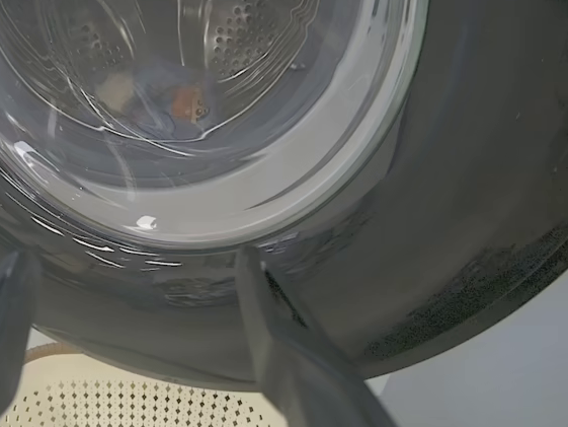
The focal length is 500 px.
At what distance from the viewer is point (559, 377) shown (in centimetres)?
72.0

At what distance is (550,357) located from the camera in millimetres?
746

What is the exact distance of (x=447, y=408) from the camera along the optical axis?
64.6cm

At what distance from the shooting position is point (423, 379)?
0.671 m

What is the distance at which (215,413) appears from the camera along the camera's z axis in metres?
0.507

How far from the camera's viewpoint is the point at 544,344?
765 millimetres
